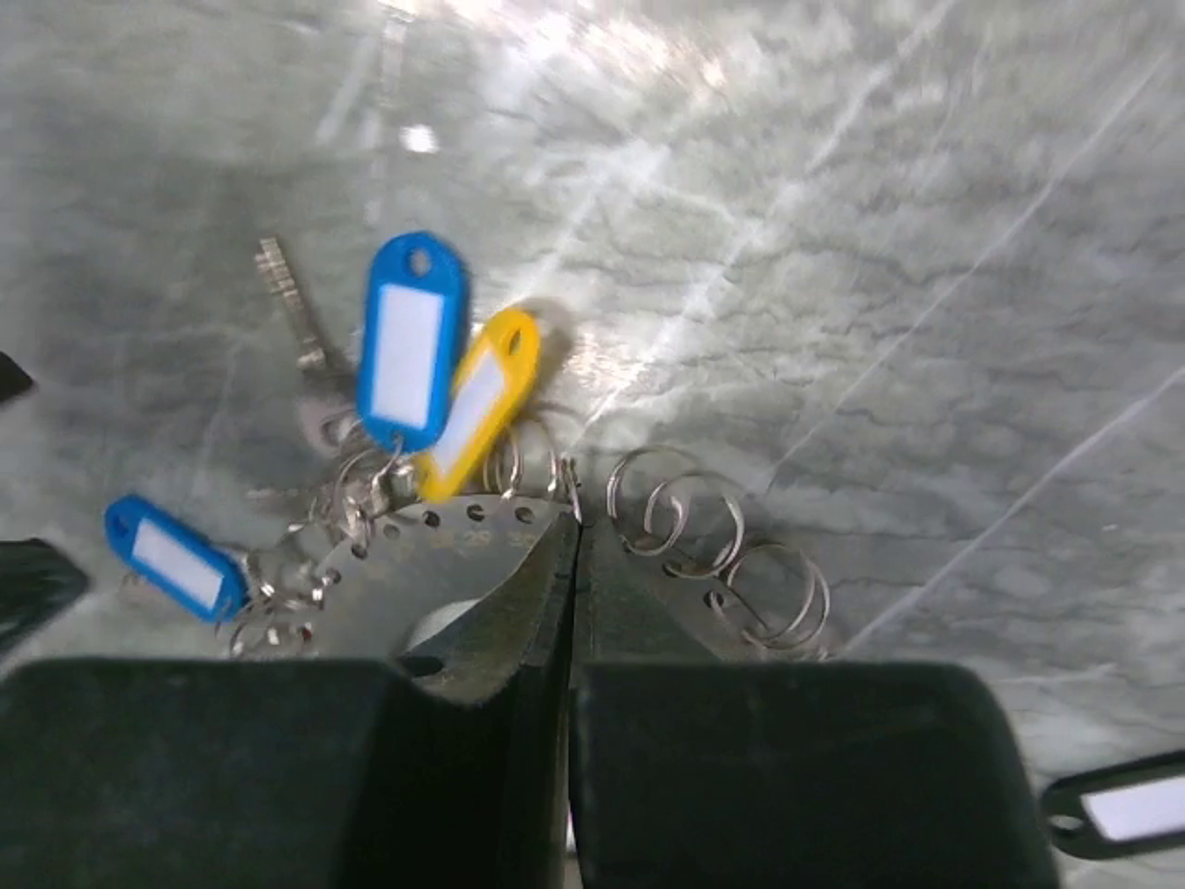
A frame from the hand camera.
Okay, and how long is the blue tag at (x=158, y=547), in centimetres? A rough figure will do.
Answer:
Approx. 5 centimetres
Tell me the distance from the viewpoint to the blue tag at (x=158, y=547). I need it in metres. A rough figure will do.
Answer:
Approx. 0.20 metres
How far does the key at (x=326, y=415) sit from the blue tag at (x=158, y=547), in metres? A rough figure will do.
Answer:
Approx. 0.07 metres
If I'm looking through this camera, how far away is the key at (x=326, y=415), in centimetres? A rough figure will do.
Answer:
Approx. 18 centimetres
